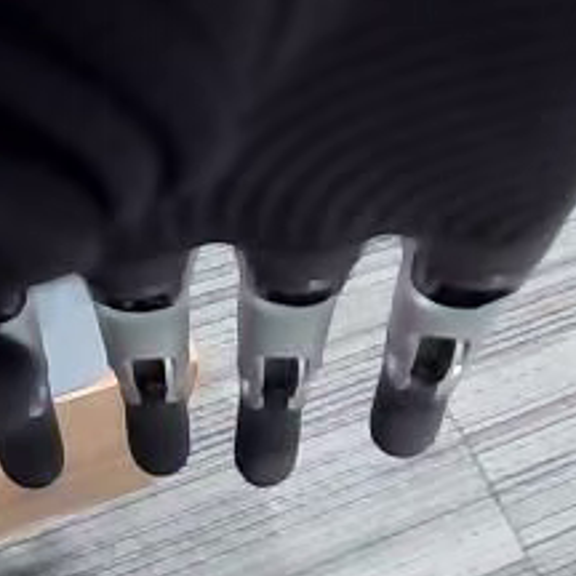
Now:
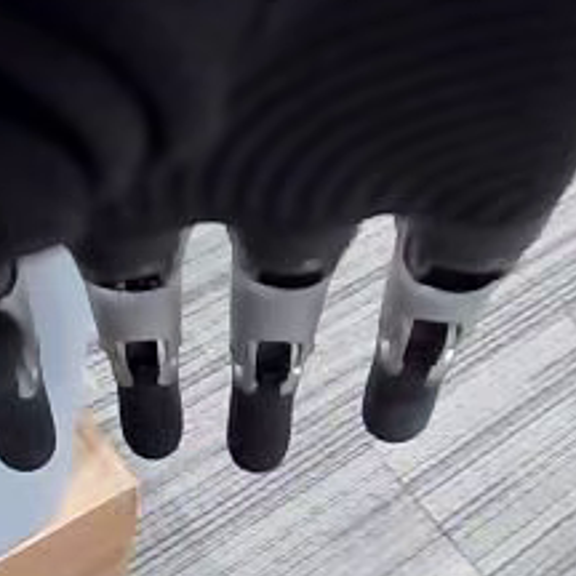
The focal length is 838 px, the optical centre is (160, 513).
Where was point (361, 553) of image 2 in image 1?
[405, 495]
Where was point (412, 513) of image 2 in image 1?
[465, 466]
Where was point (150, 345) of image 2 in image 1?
on the gripper
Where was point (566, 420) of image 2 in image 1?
out of view
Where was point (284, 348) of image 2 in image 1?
on the gripper
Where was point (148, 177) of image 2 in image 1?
on the gripper
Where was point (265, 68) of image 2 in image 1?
on the gripper
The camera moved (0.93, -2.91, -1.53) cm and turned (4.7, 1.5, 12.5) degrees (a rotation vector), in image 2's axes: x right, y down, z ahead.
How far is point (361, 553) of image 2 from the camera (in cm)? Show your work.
In image 1: (405, 495)
Lens distortion: small
With the camera's turn undone = (405, 495) rotated by (-4.7, -1.5, -12.5) degrees = (379, 513)
Parallax in y = 513 - 553 = -40 px
Pixels from centre = 513 - 513 = 0 px
Depth = (focal length * move down - pixels from centre * move ahead) / parallax = (838 * (-2.91) - 0 * (-1.53)) / (-40) = (-2438.58 - 0) / (-40) = -2438.58 / (-40) = 61.0 cm
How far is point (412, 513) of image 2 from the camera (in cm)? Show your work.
In image 1: (465, 466)
Lens distortion: small
With the camera's turn undone = (465, 466) rotated by (-4.7, -1.5, -12.5) degrees = (430, 473)
Parallax in y = 473 - 513 = -40 px
Pixels from centre = 473 - 513 = -40 px
Depth = (focal length * move down - pixels from centre * move ahead) / parallax = (838 * (-2.91) - (-40) * (-1.53)) / (-40) = (-2438.58 - 61.2) / (-40) = -2499.78 / (-40) = 62.5 cm
